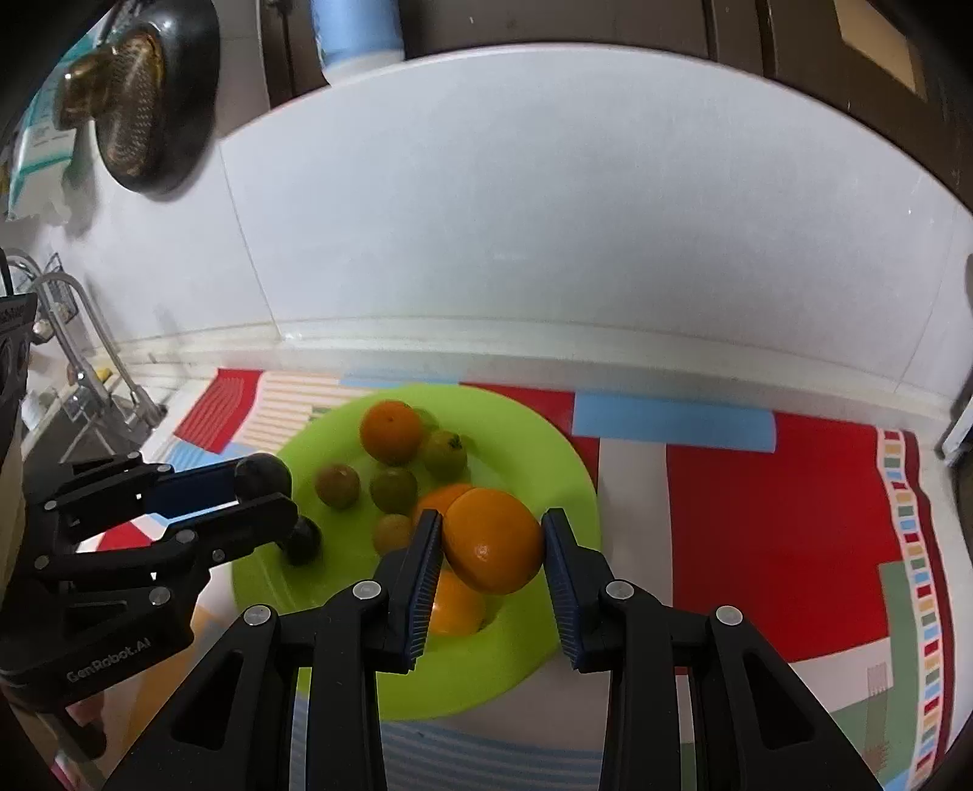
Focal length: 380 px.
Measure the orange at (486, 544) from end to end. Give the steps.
Actual size ≈ 2.9 cm
Edge pixels: (456, 573), (527, 508)
Apparent size = √((527 − 456)² + (573 − 508)²) = 96 px
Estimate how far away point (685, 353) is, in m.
0.23
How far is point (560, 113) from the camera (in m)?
0.15
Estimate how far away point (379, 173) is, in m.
0.19
